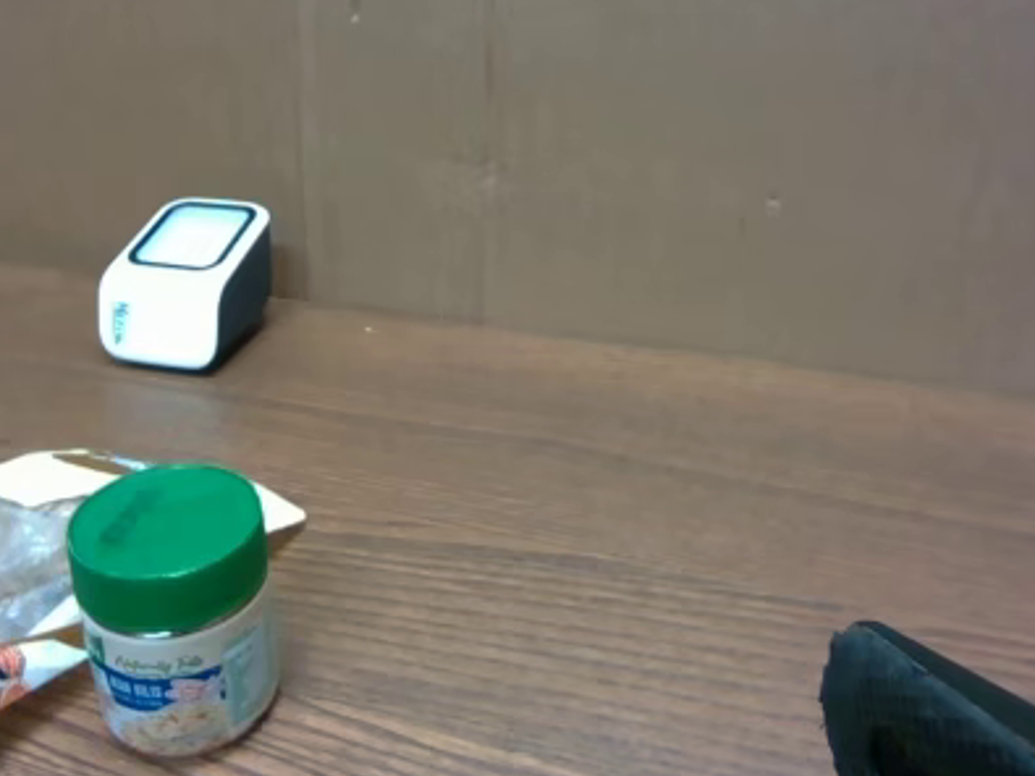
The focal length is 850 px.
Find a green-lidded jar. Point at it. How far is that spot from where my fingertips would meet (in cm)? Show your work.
Where the fingertips would meet: pixel (420, 663), depth ≈ 9.5 cm
Green-lidded jar: pixel (163, 533), depth ≈ 28.4 cm
Ahead = object depth − fingertip depth = 28.4 − 9.5 = 18.9 cm
Right of the fingertips ≈ -8.6 cm
Down from the fingertips ≈ 2.6 cm
Straight-line distance = √(ahead² + right² + down²) = √(18.9² + (-8.6)² + 2.6²) = 20.9 cm
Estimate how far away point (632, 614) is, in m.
0.371
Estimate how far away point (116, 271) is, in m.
0.578
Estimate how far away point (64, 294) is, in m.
0.714
